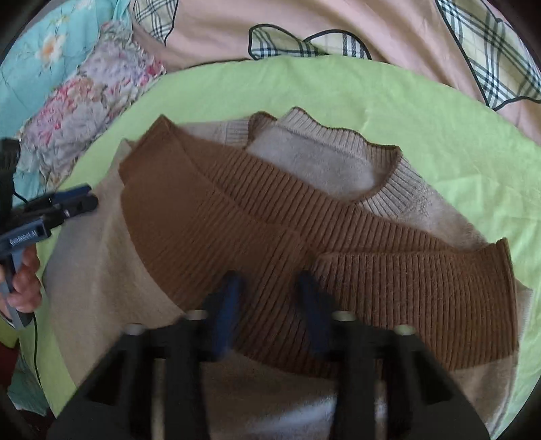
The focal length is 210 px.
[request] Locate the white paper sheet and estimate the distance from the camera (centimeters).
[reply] There isn't a white paper sheet in this view.
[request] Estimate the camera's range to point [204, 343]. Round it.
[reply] 6 cm
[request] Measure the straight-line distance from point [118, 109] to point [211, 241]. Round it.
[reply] 50 cm
